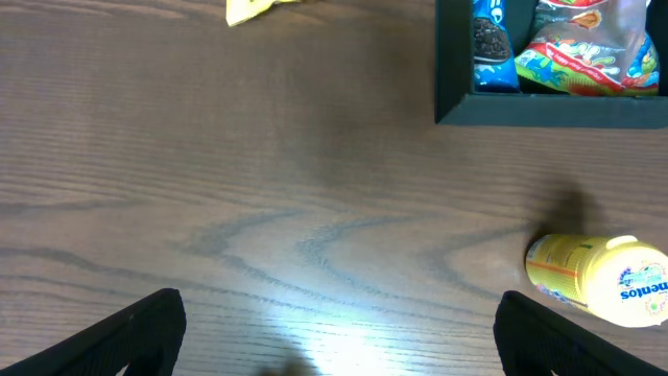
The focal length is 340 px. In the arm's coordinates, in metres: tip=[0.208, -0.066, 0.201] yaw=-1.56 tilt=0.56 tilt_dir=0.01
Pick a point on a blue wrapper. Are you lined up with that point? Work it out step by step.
Blue wrapper: pixel (495, 73)
Spot straight below the gripper: (334, 249)
Error right in the picture ≈ 0.122 m
Error up in the picture ≈ 0.139 m
Picture right, in the arm's axes = (cos(yaw), sin(yaw)) = (cos(-1.56), sin(-1.56)) = (0.011, -1.000)
Picture up, in the arm's axes = (-sin(yaw), cos(yaw)) = (1.000, 0.011)
Move = error right * picture right + error up * picture up = 0.122 * (0.011, -1.000) + 0.139 * (1.000, 0.011) = (0.140, -0.120) m
Goal = tip + move = (0.208, -0.066) + (0.140, -0.120) = (0.348, -0.186) m
Length of the move = sqrt(0.140^2 + (-0.120)^2) = 0.184 m
Lined up (within 0.02 m)? 0.184 >= 0.02, so no
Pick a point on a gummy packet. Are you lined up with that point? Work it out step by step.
Gummy packet: pixel (590, 56)
Spot straight below the gripper: (334, 249)
Error right in the picture ≈ 0.204 m
Error up in the picture ≈ 0.159 m
Picture right, in the arm's axes = (cos(yaw), sin(yaw)) = (cos(-1.56), sin(-1.56)) = (0.011, -1.000)
Picture up, in the arm's axes = (-sin(yaw), cos(yaw)) = (1.000, 0.011)
Move = error right * picture right + error up * picture up = 0.204 * (0.011, -1.000) + 0.159 * (1.000, 0.011) = (0.161, -0.202) m
Goal = tip + move = (0.208, -0.066) + (0.161, -0.202) = (0.369, -0.268) m
Length of the move = sqrt(0.161^2 + (-0.202)^2) = 0.258 m
Lined up (within 0.02 m)? 0.258 >= 0.02, so no
